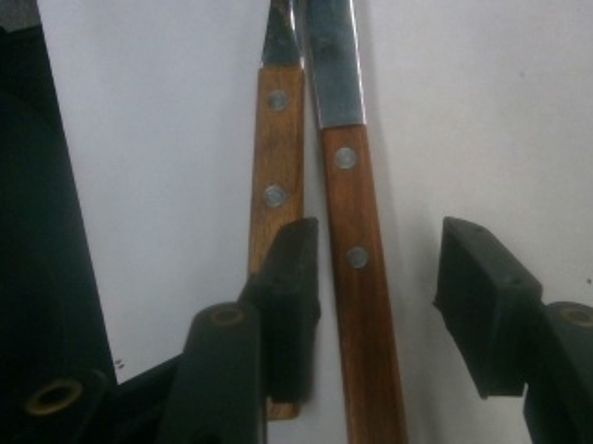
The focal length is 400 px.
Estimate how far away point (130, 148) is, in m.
0.128
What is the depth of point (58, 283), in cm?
16.0
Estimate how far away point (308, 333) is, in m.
0.074
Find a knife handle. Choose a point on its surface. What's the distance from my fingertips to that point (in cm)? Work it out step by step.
Where the fingertips would meet: at (375, 245), depth ≈ 11.2 cm
Knife handle: at (367, 348), depth ≈ 10.7 cm
Forward = object depth - fingertip depth = 10.7 - 11.2 = -0.5 cm
Right of the fingertips ≈ -0.2 cm
Down from the fingertips ≈ 2.7 cm
Distance = √(forward² + right² + down²) = √((-0.5)² + (-0.2)² + 2.7²) = 2.8 cm
